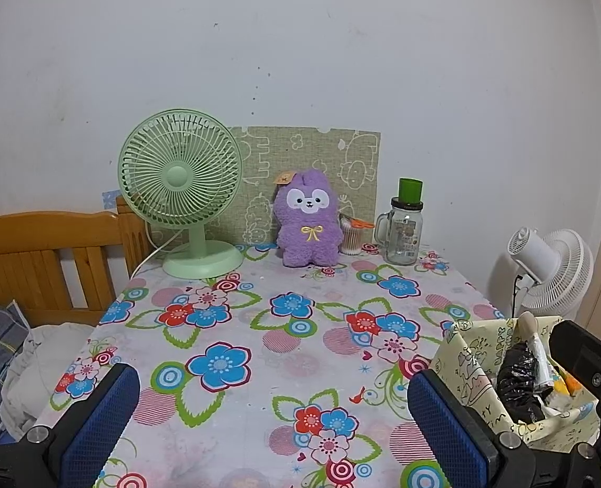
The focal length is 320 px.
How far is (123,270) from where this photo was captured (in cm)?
76.2

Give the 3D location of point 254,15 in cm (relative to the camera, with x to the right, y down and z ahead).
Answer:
(-9.0, -53.0, 60.4)

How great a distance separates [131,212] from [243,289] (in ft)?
1.147

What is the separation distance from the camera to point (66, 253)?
71.6 cm

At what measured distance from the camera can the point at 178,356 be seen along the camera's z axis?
38.9 centimetres

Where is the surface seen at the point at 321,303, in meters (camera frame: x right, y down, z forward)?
(0.035, 0.099, 0.538)

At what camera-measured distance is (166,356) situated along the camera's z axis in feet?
1.264

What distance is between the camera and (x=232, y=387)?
1.138ft

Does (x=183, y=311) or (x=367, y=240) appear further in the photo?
(x=367, y=240)

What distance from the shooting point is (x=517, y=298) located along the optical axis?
0.772 m

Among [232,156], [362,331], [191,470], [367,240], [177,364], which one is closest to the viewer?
[191,470]

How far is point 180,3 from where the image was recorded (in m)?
0.566

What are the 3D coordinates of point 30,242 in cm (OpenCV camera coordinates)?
(-74.1, -2.3, 66.6)

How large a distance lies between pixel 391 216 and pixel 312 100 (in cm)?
31.8

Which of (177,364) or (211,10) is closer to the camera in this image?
(177,364)

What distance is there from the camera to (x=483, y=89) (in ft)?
2.337

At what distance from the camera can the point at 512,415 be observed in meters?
0.217

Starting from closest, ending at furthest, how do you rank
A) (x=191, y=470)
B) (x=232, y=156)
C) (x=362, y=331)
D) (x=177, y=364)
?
1. (x=191, y=470)
2. (x=177, y=364)
3. (x=362, y=331)
4. (x=232, y=156)

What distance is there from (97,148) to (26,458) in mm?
799

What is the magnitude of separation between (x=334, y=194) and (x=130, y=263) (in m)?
0.523

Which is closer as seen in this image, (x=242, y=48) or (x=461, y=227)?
(x=242, y=48)

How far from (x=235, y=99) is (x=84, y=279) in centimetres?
61.1

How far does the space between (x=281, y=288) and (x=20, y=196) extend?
30.59 inches
